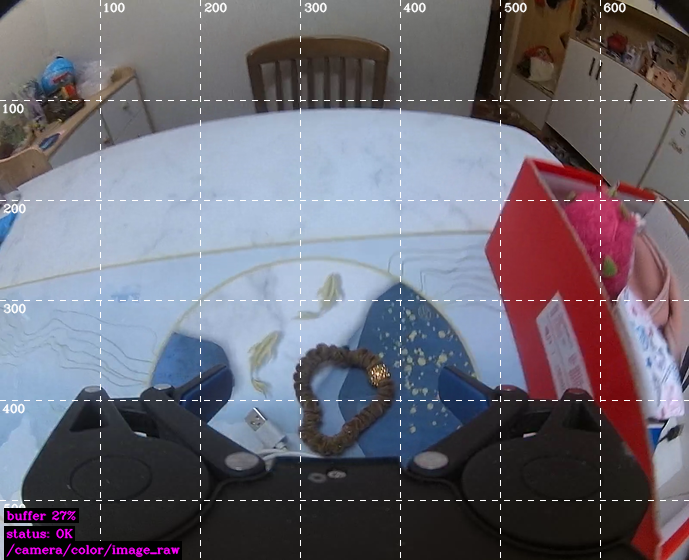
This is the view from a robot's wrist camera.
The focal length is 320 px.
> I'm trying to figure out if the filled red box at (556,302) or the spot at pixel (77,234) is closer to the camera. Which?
The filled red box at (556,302).
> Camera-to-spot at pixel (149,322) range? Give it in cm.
Around 23.7 centimeters.
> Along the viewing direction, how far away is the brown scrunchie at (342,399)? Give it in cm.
Around 20.6 centimeters.
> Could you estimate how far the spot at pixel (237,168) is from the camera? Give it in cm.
Around 36.0 centimeters.
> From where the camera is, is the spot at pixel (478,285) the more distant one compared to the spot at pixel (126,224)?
No.
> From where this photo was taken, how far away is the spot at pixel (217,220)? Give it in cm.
Around 30.6 centimeters.
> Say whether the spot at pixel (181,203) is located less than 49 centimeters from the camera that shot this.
Yes.
